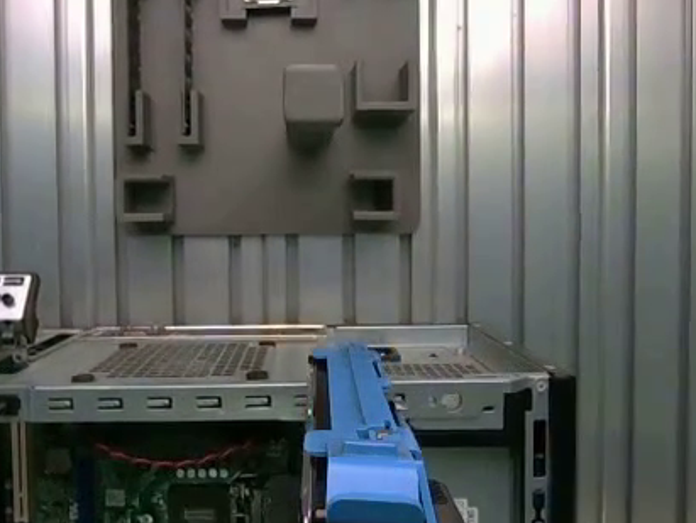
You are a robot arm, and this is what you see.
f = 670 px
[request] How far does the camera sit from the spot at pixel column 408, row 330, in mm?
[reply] 464 mm
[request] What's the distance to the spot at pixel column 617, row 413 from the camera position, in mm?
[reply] 490 mm
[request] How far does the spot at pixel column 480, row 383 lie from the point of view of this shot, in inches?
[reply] 12.0 in
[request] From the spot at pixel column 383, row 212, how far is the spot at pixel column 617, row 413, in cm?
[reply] 23.0 cm
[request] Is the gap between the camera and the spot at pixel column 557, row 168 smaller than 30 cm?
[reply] no
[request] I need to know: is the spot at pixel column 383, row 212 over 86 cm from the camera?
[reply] no
